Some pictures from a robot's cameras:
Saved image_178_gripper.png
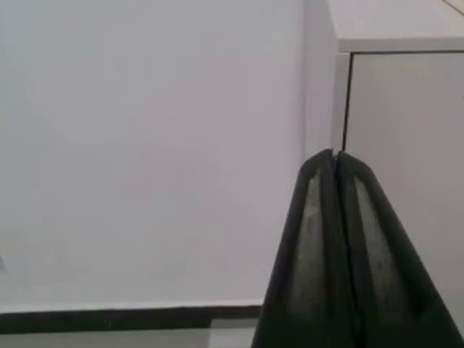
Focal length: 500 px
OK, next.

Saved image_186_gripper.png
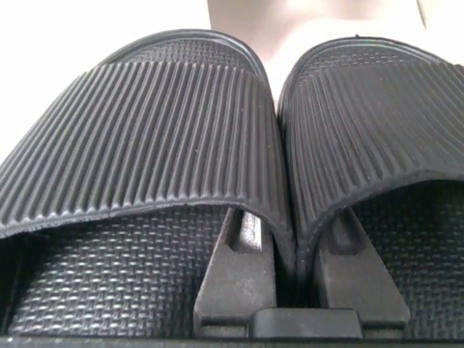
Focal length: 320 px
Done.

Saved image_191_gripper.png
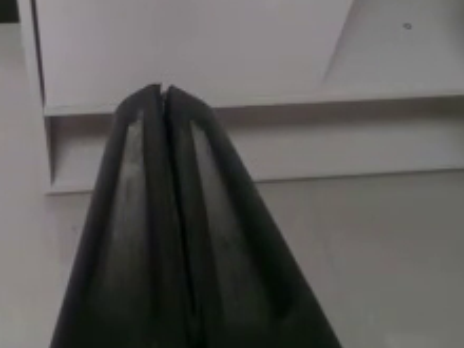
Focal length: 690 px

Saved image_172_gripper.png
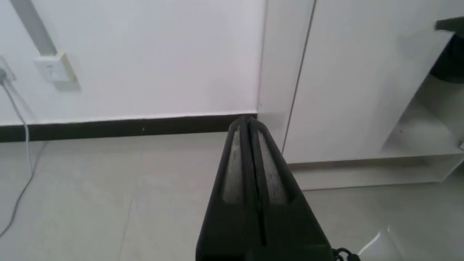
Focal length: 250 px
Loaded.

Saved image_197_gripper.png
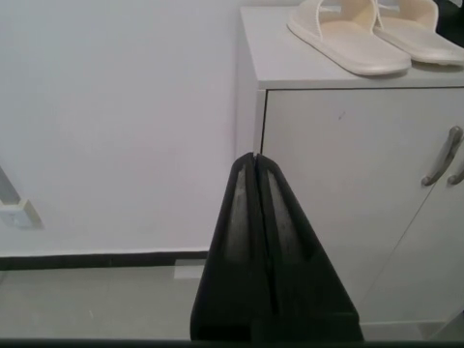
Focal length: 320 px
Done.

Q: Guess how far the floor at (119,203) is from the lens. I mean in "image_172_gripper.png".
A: 71.7 cm, roughly.
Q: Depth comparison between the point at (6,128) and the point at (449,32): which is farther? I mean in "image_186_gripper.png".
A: The farther one is the point at (6,128).
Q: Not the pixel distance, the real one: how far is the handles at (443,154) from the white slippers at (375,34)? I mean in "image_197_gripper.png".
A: About 18.9 cm.
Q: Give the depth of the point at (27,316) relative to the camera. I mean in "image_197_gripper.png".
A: Around 93.0 cm.
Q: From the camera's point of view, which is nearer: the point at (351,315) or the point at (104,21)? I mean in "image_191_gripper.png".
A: That's the point at (104,21).
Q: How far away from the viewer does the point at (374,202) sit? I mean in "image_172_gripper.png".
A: About 77.8 cm.
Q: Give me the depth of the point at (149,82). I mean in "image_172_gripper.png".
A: Roughly 77.8 cm.
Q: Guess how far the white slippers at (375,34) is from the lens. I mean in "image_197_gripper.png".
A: Roughly 42.6 cm.
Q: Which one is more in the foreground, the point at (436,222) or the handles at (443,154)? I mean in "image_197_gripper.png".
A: The closer one is the handles at (443,154).
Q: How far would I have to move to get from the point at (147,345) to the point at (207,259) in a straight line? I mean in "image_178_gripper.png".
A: Looks like 26.5 cm.
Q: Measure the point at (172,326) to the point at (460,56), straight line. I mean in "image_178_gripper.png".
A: I'd say 88.1 cm.
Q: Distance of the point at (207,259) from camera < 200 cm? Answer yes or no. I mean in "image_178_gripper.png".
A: Yes
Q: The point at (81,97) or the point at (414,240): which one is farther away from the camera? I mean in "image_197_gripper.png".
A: It's the point at (81,97).
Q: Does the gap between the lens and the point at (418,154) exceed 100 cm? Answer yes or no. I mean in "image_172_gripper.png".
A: No
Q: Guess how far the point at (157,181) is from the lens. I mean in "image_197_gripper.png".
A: It's roughly 82.7 cm from the lens.
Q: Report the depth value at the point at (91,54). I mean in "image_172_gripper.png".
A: Around 70.3 cm.
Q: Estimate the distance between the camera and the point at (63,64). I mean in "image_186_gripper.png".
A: About 30.2 cm.
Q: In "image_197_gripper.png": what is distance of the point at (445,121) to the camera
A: It's about 40.8 cm away.
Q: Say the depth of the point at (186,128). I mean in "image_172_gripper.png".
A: 89.0 cm, roughly.
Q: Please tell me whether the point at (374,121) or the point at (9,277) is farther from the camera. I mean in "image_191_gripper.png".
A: The point at (374,121) is deeper.
